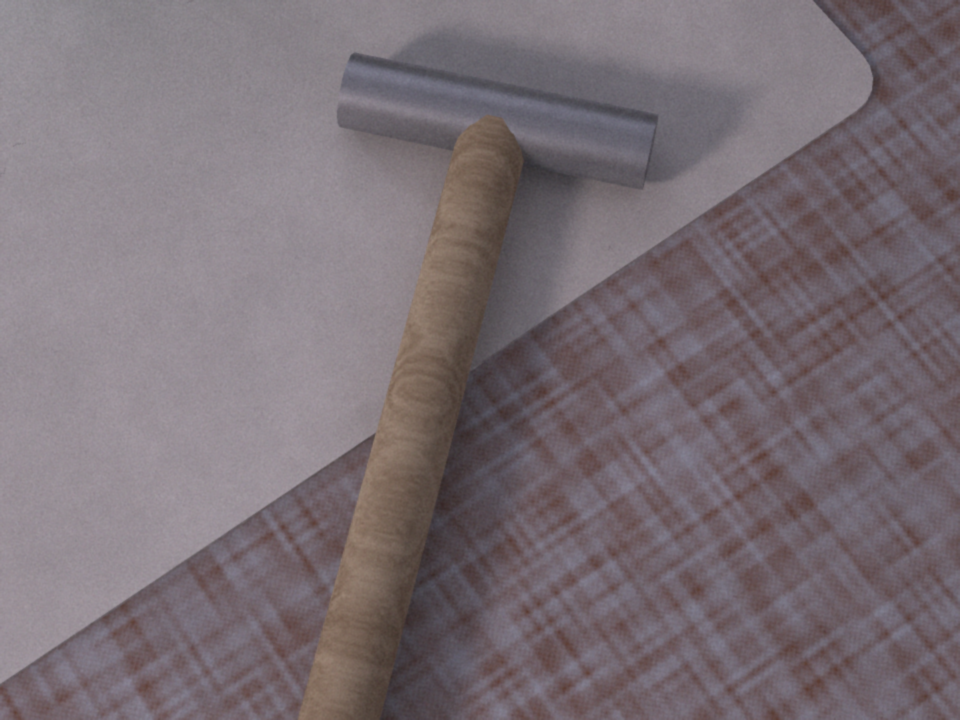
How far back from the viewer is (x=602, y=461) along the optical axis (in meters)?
0.67

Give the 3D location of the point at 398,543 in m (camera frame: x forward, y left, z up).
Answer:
(0.628, 0.026, -0.058)

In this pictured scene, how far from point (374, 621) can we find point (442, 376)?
0.279ft

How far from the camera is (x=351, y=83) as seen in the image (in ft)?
2.26

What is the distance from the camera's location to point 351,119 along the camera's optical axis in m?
0.69

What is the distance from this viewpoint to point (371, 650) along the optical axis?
615 millimetres

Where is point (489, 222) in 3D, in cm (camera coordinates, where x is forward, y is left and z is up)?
(67.2, -0.3, 4.7)

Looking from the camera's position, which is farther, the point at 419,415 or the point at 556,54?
the point at 556,54

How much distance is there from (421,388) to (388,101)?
109mm

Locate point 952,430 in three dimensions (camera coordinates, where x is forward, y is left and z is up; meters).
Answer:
(0.669, -0.160, -0.024)

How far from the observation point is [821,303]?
0.69m

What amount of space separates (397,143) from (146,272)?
0.330ft

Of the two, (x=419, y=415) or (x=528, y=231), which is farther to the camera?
(x=528, y=231)

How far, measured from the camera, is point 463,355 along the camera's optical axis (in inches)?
25.84

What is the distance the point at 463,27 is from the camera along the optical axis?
72.8cm

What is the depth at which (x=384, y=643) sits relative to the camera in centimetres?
61.8

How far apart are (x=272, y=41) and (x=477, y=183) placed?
0.352 ft

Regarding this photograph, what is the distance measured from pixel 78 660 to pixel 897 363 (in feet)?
0.96

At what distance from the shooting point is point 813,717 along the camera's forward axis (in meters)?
0.63

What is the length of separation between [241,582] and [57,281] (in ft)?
0.42

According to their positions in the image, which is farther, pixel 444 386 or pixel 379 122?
pixel 379 122
